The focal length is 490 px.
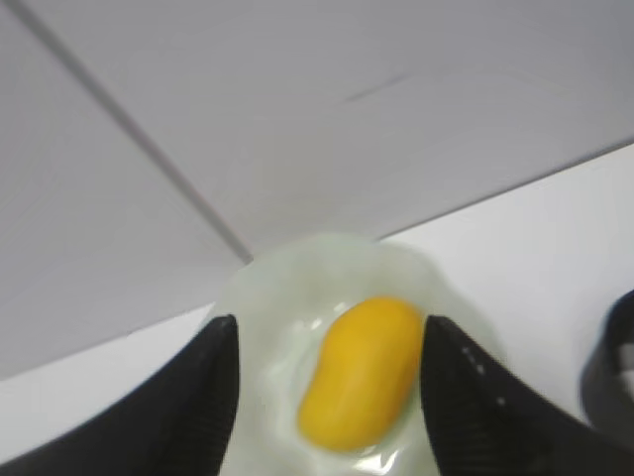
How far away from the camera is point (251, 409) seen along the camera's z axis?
1.157 feet

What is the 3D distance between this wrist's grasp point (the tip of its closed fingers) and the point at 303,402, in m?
0.227

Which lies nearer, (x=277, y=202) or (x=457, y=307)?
(x=457, y=307)

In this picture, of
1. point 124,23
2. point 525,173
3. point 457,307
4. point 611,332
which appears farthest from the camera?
point 525,173

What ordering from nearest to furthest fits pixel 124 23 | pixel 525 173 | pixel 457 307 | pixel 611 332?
1. pixel 124 23
2. pixel 611 332
3. pixel 457 307
4. pixel 525 173

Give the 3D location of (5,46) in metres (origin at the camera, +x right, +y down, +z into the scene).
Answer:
(-0.140, -0.078, 0.221)

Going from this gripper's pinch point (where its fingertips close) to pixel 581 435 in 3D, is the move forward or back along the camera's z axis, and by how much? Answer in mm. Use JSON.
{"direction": "back", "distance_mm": 49}

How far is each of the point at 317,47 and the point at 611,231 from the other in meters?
0.275

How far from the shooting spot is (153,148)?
0.939 ft

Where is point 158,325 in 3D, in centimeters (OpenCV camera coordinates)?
(-14.2, 9.4, 43.8)

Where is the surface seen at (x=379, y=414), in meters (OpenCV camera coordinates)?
(0.040, 0.124, 0.314)

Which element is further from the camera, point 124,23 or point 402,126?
point 402,126

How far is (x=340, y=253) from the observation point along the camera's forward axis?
37.7 cm

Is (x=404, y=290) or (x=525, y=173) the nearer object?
(x=404, y=290)

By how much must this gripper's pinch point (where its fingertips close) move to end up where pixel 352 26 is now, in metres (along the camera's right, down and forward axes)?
(0.016, -0.138, 0.139)

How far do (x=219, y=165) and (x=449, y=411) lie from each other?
0.242 meters

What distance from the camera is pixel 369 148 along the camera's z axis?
13.19 inches

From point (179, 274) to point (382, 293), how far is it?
16.2 cm

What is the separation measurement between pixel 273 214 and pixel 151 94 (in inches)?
5.27

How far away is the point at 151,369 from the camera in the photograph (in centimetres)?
41.5

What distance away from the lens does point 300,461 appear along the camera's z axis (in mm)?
337

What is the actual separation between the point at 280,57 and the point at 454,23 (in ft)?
0.327

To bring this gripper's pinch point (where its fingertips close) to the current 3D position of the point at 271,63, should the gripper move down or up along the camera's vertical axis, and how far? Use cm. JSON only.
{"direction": "up", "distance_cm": 11.9}

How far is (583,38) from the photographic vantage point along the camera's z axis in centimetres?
31.0

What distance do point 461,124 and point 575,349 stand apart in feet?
0.572

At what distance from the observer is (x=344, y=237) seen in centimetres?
37.7

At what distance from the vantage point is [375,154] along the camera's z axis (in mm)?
341
